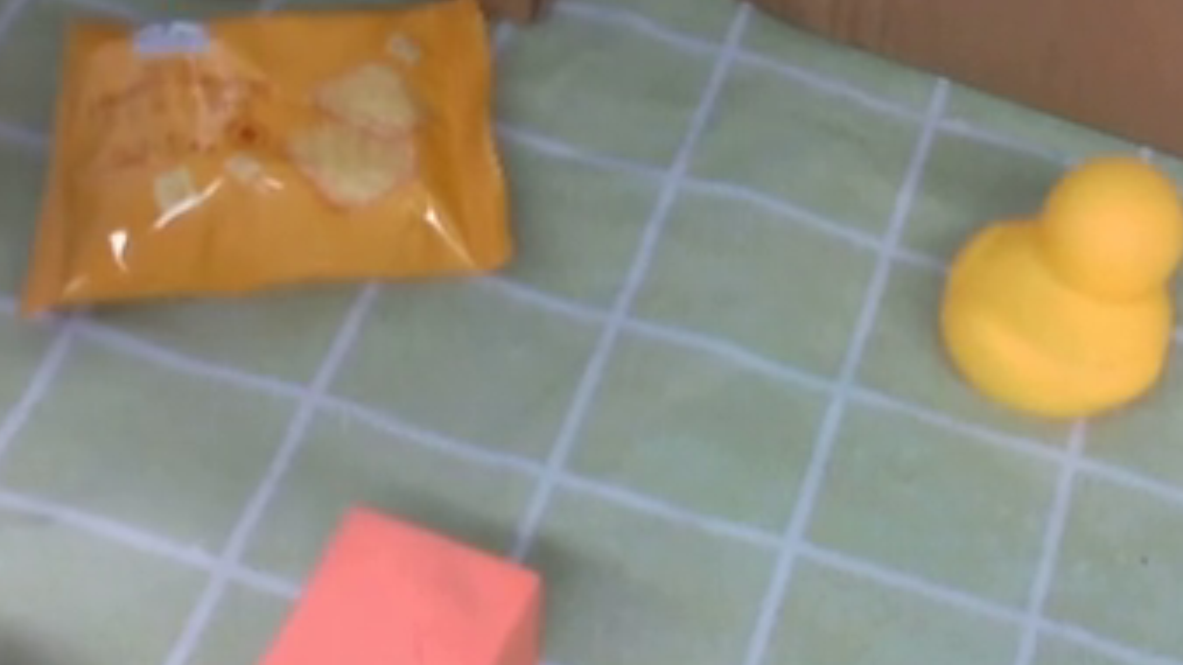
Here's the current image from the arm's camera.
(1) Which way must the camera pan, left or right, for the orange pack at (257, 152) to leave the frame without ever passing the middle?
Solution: right
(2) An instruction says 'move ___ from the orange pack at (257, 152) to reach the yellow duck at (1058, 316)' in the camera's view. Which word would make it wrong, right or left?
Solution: left
